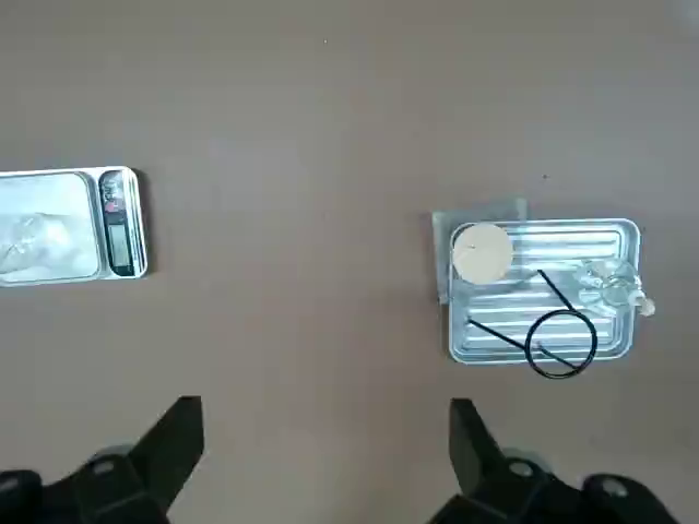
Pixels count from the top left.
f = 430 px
Operator: What's the range from the camera to the point at (200,296)? [inches] Just the number.
Robot: 23.2
Operator: In this picture, how far from the camera is the point at (486,343)? [inches] Just the number.
Robot: 23.5
Operator: distance the point at (455,333) and the point at (200,296)
[inches] Just the number.
Robot: 14.2
